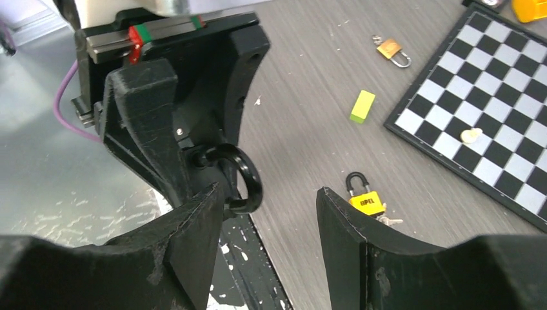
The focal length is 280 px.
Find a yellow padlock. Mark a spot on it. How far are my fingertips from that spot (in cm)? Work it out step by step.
Where the fingertips would meet: pixel (269, 187), depth ≈ 14.9 cm
Yellow padlock: pixel (365, 203), depth ≈ 43.3 cm
Ahead = object depth - fingertip depth = 43.3 - 14.9 = 28.4 cm
Right of the fingertips ≈ 14.3 cm
Down from the fingertips ≈ 5.7 cm
Total distance = √(ahead² + right² + down²) = √(28.4² + 14.3² + 5.7²) = 32.3 cm
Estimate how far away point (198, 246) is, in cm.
9.6
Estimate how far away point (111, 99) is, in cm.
12.2
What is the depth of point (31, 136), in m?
0.517
